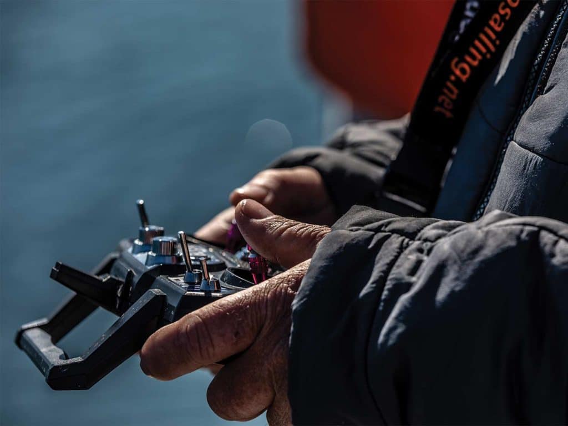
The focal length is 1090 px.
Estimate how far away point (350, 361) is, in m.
0.376
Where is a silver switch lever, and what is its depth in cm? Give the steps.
Pixel: (187, 261)
Edges: (179, 231), (196, 284)
Span in pixels = sqrt((196 - 179)^2 + (284 - 231)^2) = 56 px
Physical span: about 2.2 cm
Distance = focal length * physical span / span in pixels = 1090 * 2.2 / 56 = 42.8 cm
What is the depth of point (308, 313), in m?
0.382
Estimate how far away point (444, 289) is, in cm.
36.7
